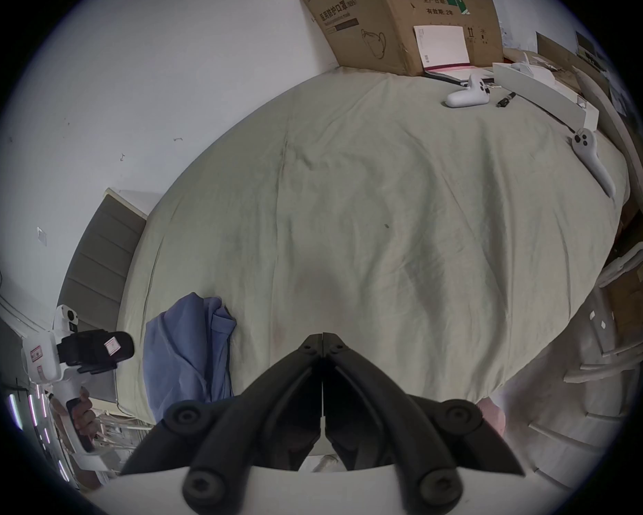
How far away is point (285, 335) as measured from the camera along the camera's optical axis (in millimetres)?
188

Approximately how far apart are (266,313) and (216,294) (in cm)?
10.6

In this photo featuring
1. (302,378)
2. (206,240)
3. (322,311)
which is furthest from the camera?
(206,240)

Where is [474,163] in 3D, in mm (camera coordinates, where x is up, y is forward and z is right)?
(117, 177, 192)

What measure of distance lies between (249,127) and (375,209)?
2.211 feet

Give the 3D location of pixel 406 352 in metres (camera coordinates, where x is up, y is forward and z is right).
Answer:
(-0.077, 0.138, 0.069)

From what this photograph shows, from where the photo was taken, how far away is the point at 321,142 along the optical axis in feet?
1.048

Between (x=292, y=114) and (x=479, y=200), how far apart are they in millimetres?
533

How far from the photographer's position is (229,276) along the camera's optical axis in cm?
26.3

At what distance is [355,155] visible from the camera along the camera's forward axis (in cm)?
26.4

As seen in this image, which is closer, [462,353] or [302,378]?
[302,378]

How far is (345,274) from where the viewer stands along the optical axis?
191mm

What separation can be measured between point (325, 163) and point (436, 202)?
18.1 cm

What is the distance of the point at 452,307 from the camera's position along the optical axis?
0.440 feet

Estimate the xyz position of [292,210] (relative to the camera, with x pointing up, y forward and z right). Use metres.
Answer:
(0.065, 0.265, -0.041)

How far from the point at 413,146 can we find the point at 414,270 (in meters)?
0.187

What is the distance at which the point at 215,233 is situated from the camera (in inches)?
13.20

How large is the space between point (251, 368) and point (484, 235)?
0.909 feet

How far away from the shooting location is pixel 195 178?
617mm

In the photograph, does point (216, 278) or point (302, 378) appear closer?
point (302, 378)

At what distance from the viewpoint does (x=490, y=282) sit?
12.5 centimetres

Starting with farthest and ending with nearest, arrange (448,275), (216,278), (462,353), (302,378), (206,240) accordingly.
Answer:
(206,240)
(216,278)
(448,275)
(462,353)
(302,378)

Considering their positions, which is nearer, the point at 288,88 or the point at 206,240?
the point at 206,240
